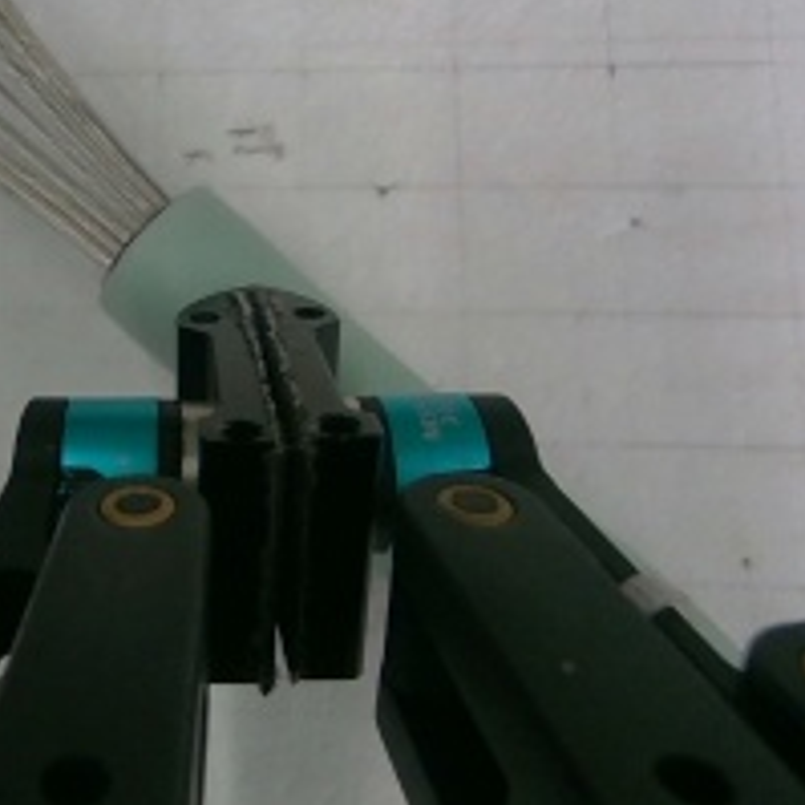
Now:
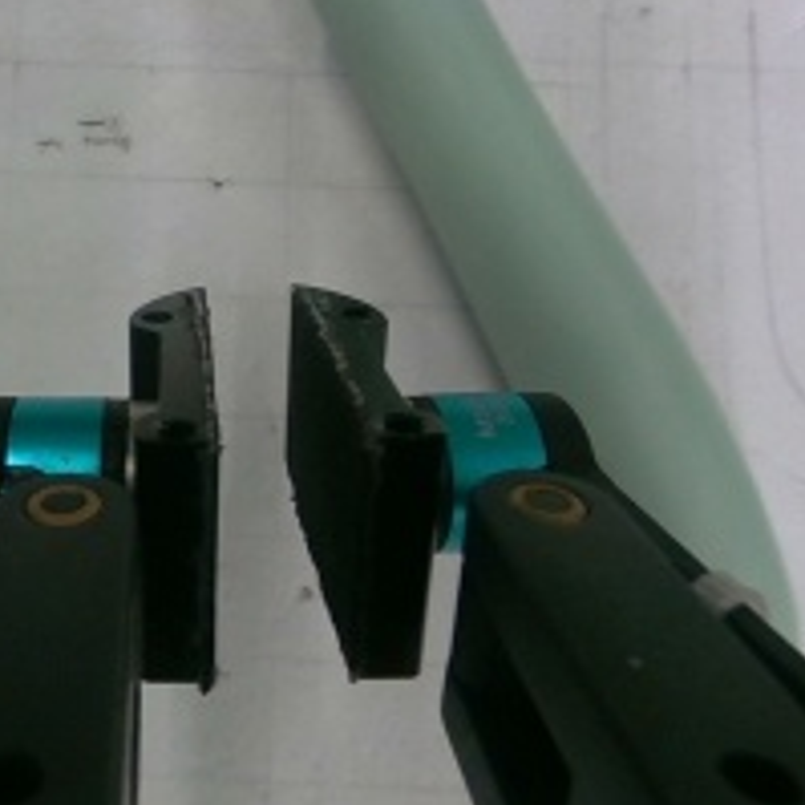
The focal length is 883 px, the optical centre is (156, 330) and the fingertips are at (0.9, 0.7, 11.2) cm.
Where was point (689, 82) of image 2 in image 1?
out of view
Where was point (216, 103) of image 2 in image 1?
[375, 104]
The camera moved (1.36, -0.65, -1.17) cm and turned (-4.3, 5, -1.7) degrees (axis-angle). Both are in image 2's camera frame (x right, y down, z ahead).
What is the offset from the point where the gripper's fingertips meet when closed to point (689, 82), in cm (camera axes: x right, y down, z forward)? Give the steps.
In image 1: out of view, so can't triangulate
Depth ~ 15.0 cm
Right of the camera ~ 9.2 cm
Down from the camera ~ -4.3 cm
Offset = (right, down, depth) - fingertips = (9.2, -4.3, 15.0) - (0.9, 0.7, 11.2) = (8.3, -5.0, 3.8) cm
Between the fingers? no
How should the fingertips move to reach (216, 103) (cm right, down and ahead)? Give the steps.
In image 1: (375, 104)
Lens distortion: small
With the camera's turn undone = (375, 104) rotated by (4.3, -5, 1.7) degrees = (306, 42)
Parallax in x = 306 - 216 = 90 px
Pixels from centre = 306 - 156 = 150 px
Depth = (focal length * move right - pixels from centre * move ahead) / parallax = (883 * 1.36 - 150 * (-1.17)) / 90 = (1200.88 - (-175.5)) / 90 = 1376.38 / 90 = 15.3 cm
Right of the camera = (x - centre x) * depth / focal length = (216 - 156) * 15.3 / 883 = 1.0 cm
Down from the camera = (y - centre y) * depth / focal length = (103 - 330) * 15.3 / 883 = -3.9 cm
Offset = (right, down, depth) - fingertips = (1.0, -3.9, 15.3) - (0.9, 0.7, 11.2) = (0.1, -4.6, 4.1) cm
Between the fingers? no
